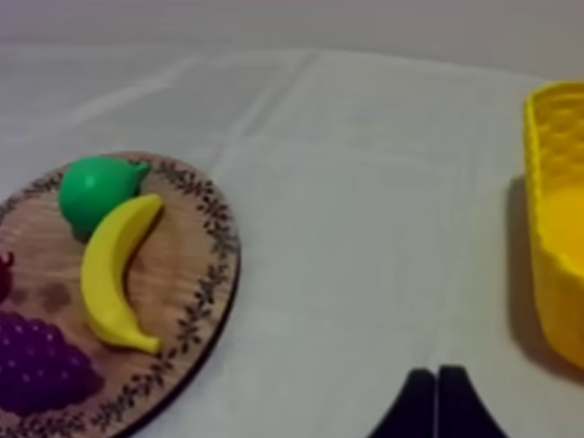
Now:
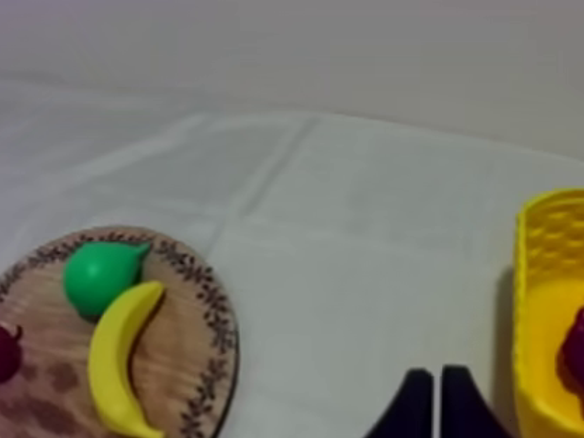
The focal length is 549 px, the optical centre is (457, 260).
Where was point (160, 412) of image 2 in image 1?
[156, 321]
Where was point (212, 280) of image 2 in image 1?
[213, 192]
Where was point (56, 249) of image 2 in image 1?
[53, 179]
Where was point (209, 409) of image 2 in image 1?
[208, 313]
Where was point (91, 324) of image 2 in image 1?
[85, 241]
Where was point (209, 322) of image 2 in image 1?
[209, 230]
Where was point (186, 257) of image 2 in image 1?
[185, 174]
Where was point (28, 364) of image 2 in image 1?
[19, 288]
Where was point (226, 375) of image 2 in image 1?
[227, 279]
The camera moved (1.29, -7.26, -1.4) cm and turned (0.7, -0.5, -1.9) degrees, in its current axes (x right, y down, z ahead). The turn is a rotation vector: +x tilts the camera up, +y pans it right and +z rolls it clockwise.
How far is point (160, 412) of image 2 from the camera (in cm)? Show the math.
In image 1: (156, 321)
Lens distortion: too large to triangulate
Depth by eye ≈ 35.0 cm
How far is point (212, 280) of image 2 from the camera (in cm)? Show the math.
In image 1: (213, 192)
Lens distortion: too large to triangulate
Depth by eye ≈ 42.9 cm
